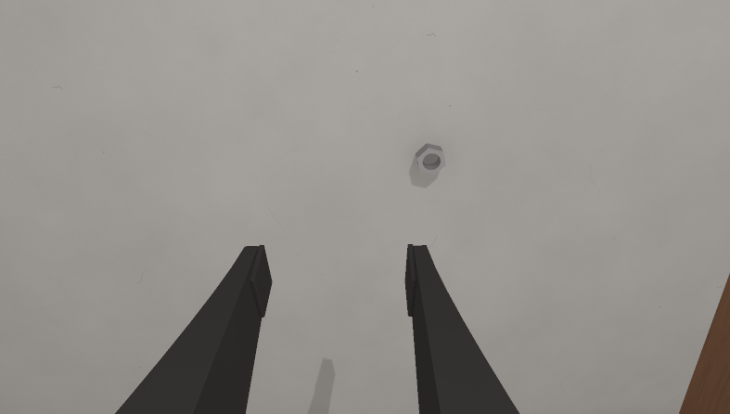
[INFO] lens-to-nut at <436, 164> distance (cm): 21.1
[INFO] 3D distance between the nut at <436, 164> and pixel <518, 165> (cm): 4.3
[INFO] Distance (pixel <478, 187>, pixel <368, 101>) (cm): 7.3
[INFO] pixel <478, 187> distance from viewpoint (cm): 22.1
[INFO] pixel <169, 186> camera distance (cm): 21.8
